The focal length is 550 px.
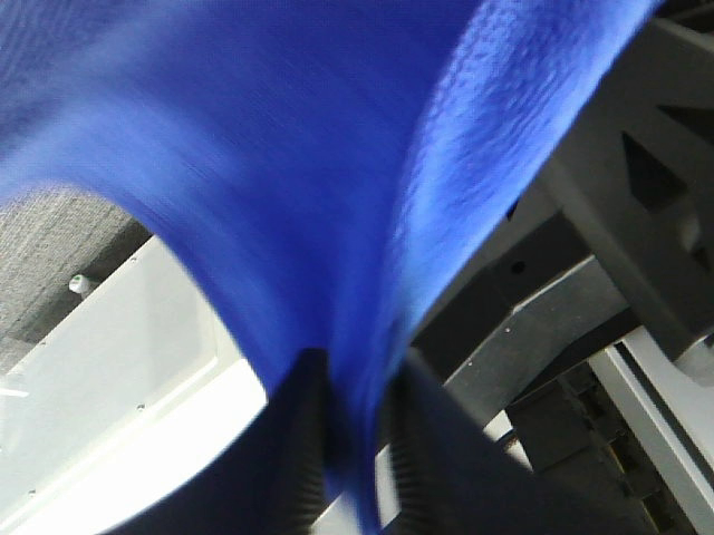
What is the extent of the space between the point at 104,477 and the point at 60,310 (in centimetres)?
43.8

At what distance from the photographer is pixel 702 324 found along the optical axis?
15.9 cm

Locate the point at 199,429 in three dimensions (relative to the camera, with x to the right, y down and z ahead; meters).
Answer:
(-0.227, 0.272, 0.808)

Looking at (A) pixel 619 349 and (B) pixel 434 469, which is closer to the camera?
(B) pixel 434 469

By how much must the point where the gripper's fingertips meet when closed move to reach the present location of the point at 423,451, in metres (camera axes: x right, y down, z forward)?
(0.010, -0.001, -0.039)

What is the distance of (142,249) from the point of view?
982 mm

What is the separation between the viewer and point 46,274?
1075mm

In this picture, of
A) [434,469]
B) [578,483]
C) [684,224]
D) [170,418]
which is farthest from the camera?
[170,418]

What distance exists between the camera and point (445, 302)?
0.269 meters

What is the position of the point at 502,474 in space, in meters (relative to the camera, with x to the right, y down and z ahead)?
(0.019, 0.030, 0.072)

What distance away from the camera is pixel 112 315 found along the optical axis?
95.9cm

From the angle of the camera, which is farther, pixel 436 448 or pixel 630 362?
pixel 630 362

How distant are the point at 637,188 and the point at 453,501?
167 mm

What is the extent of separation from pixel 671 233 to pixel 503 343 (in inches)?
3.83

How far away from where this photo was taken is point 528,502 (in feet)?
0.213

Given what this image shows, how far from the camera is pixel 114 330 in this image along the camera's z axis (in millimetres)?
934

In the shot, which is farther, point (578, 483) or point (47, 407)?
point (47, 407)

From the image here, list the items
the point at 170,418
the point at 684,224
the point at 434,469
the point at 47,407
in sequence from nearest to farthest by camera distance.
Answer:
1. the point at 434,469
2. the point at 684,224
3. the point at 170,418
4. the point at 47,407

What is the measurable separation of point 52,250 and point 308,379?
108.9 centimetres

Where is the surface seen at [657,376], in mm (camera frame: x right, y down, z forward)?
(153, 67, 281)

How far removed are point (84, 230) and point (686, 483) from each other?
1002 millimetres

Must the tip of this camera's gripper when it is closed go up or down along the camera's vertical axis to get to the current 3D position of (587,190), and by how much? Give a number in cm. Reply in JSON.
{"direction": "up", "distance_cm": 5.2}

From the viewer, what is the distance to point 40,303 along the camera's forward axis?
3.692ft

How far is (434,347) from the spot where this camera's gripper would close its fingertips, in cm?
14.7

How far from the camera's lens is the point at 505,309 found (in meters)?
0.250

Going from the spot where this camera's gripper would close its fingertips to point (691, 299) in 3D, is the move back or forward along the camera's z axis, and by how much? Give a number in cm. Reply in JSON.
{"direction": "forward", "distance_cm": 4.6}

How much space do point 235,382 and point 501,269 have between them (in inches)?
22.16
